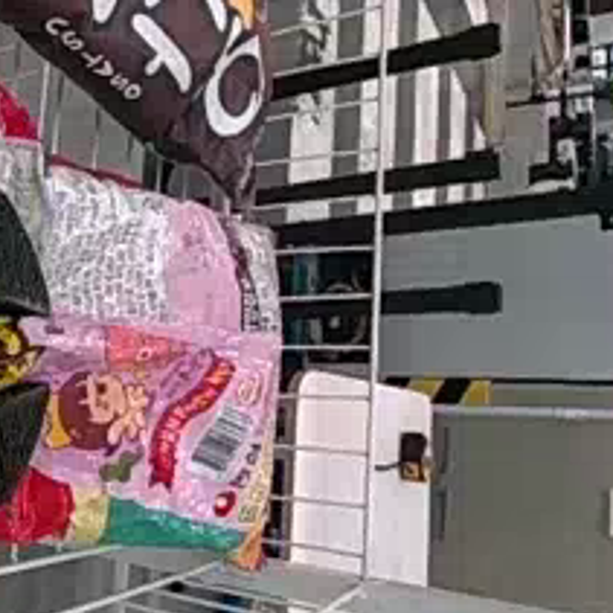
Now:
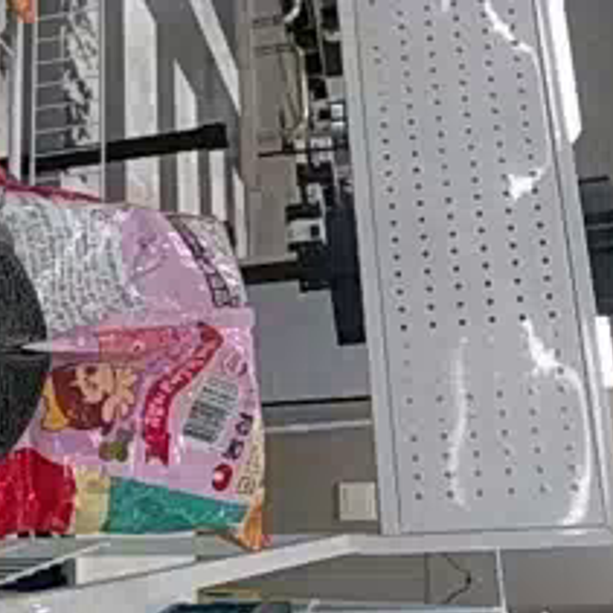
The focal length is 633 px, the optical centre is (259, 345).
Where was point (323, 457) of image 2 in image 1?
[601, 454]
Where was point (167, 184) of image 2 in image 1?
[403, 133]
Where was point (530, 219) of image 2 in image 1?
out of view
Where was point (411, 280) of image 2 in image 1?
out of view
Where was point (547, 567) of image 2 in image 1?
out of view
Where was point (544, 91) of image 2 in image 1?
out of view
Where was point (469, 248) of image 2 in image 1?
out of view
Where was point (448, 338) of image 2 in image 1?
out of view
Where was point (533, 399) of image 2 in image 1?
out of view
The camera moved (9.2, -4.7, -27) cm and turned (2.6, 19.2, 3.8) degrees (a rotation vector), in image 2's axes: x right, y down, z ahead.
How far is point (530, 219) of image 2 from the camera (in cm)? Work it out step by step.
In image 1: out of view, so can't triangulate
Depth by eye ≈ 55.2 cm
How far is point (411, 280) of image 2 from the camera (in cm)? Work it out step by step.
In image 1: out of view, so can't triangulate
Depth by eye ≈ 56.1 cm
